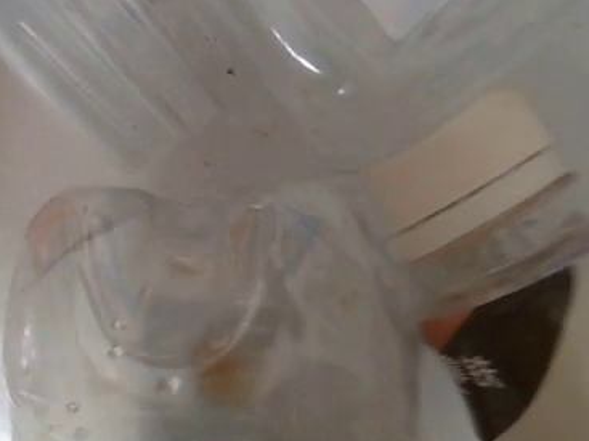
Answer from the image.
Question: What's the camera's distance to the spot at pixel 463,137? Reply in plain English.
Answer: From where the picture was taken, the spot at pixel 463,137 is about 10.4 centimetres away.

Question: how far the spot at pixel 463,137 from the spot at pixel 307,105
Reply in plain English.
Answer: The straight-line distance between the spot at pixel 463,137 and the spot at pixel 307,105 is 3.7 centimetres.

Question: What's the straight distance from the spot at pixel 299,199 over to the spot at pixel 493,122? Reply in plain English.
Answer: A string stretched from the spot at pixel 299,199 to the spot at pixel 493,122 would measure 3.5 centimetres.

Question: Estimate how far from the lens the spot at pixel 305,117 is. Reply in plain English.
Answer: Relative to the camera, the spot at pixel 305,117 sits at a depth of 13.0 centimetres.

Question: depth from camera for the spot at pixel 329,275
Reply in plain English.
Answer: The spot at pixel 329,275 appears at a camera distance of 10.9 centimetres.

